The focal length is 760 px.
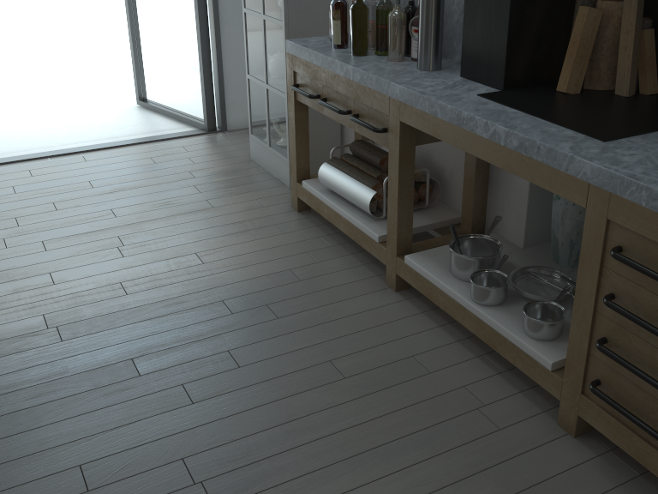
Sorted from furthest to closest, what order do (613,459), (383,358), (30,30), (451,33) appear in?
(30,30) → (451,33) → (383,358) → (613,459)

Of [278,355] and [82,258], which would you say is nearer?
[278,355]

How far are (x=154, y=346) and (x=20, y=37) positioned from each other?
21.6 feet

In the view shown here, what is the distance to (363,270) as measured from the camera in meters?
3.70

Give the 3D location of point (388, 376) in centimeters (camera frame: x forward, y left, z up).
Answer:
(291, -23, -49)

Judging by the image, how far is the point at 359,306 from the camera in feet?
11.1

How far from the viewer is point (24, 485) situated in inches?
96.0

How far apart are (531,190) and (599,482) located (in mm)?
1331

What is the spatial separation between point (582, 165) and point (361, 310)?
1.37 m

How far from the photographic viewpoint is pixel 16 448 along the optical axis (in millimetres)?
2597

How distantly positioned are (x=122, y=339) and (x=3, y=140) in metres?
3.10

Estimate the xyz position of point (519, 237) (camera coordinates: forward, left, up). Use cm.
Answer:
(339, -86, 4)

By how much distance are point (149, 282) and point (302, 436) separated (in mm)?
1345

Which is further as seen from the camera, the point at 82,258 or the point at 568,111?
the point at 82,258

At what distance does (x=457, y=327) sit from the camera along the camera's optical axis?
3.22m

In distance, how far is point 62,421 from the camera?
2717 millimetres

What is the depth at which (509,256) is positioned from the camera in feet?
10.9

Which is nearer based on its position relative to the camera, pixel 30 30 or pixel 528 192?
pixel 528 192

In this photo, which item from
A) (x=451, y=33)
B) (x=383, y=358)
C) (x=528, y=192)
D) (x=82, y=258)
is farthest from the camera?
(x=82, y=258)

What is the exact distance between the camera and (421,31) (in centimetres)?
325

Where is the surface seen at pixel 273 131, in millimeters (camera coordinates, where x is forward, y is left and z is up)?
(21048, 1527, 3196)

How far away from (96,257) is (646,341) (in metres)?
2.69

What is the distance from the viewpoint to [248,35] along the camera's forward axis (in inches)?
794
